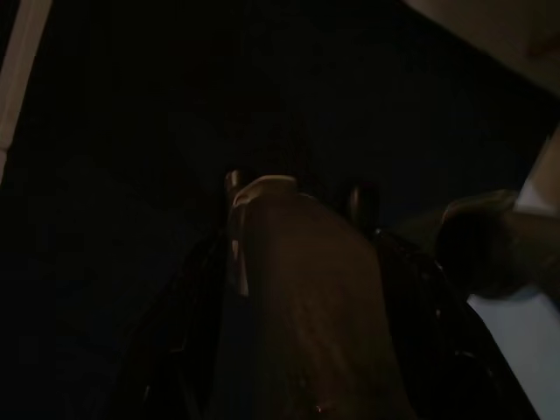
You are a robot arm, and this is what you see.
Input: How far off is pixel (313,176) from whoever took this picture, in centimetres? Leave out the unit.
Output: 59.9
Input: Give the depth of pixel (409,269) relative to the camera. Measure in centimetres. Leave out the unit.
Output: 8.6
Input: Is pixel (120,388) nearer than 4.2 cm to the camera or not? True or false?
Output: False.
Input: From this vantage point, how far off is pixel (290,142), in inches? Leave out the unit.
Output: 23.0
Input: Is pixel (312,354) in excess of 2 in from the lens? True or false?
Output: True.
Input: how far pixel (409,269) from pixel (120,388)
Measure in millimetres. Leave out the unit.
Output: 67
